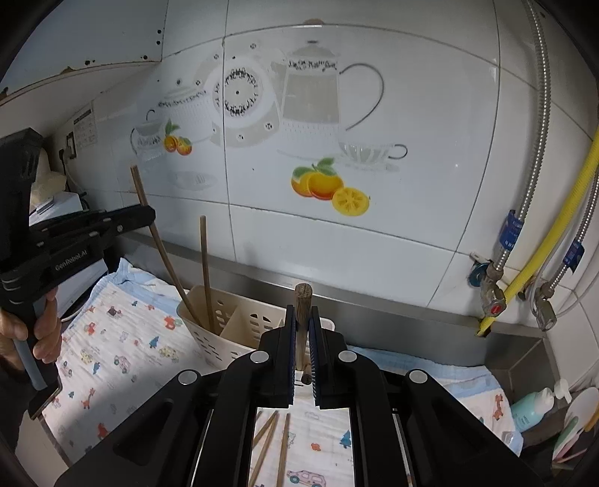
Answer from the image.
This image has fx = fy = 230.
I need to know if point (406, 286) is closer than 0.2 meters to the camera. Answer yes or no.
No.
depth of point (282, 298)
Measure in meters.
0.369 meters.
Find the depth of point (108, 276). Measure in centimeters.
47.2 centimeters.
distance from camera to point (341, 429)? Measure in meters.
0.266 meters.
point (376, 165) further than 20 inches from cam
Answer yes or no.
No.
